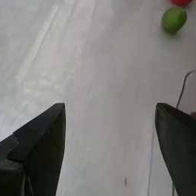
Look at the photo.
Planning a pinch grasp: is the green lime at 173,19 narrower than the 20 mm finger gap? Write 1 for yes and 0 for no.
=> 0
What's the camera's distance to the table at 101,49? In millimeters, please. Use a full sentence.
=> The distance from the camera to the table at 101,49 is 445 mm.
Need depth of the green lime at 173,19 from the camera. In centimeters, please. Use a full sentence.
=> From the lens, the green lime at 173,19 is about 47.7 cm away.
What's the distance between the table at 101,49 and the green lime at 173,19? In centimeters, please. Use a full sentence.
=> In the real scene, the table at 101,49 and the green lime at 173,19 are separated by 16.1 cm, point to point.
